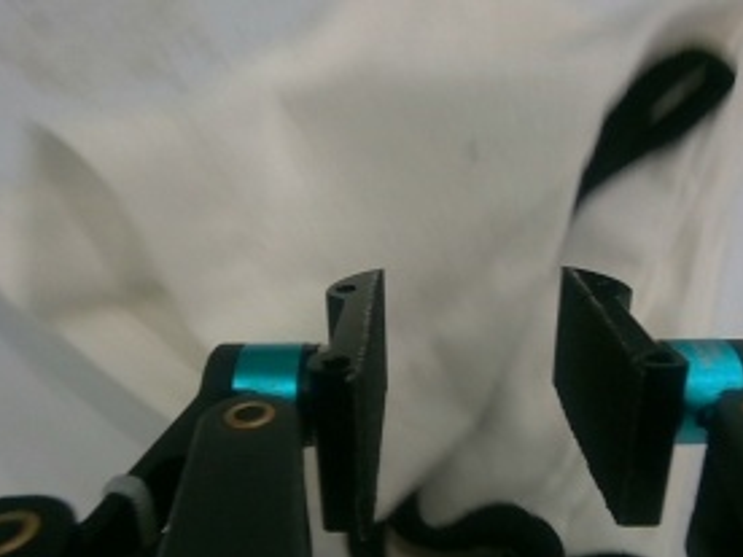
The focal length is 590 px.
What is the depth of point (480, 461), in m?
0.132
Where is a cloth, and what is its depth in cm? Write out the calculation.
Pixel: (380, 149)
Edges: (32, 147), (716, 284)
Size in pixels = √((716 − 32)² + (284 − 147)²) = 698 px
Physical size ≈ 21.3 cm
Depth = focal length × physical size ÷ size in pixels = 590 × 21.3 ÷ 698 = 18.0 cm
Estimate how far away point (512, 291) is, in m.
0.151
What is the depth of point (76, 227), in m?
0.169
